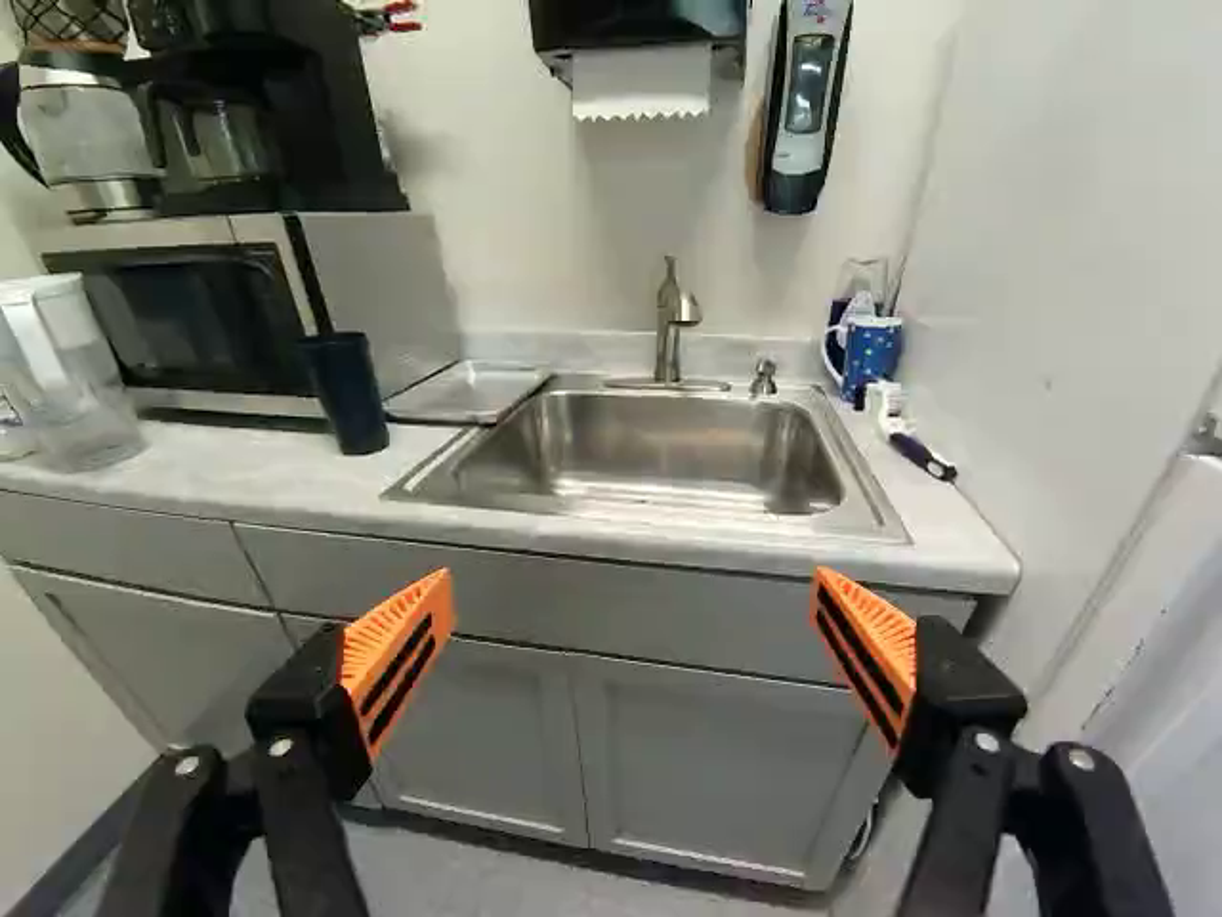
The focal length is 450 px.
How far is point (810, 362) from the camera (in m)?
0.94
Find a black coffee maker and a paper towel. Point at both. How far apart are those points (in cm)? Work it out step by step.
Black coffee maker: at (252, 85), depth: about 63.6 cm
Paper towel: at (663, 81), depth: about 63.0 cm
Offset across the image: about 60.3 cm
Depth offset = 63.6 - 63.0 = 0.6 cm
Total distance = sqrt(offset across the image^2 + depth offset^2) = sqrt(60.3^2 + 0.6^2) = 60.3 cm
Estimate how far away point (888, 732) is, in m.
0.13
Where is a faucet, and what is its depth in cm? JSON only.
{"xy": [676, 304], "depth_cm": 83.7}
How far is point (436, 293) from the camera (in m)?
0.92
